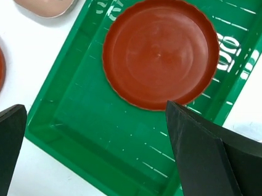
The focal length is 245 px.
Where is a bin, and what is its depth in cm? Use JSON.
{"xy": [108, 130], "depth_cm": 39.2}
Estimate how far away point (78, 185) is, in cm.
40.1
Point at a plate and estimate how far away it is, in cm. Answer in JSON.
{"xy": [159, 53], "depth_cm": 37.6}
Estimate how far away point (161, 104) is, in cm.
36.2
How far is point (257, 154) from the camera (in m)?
0.069
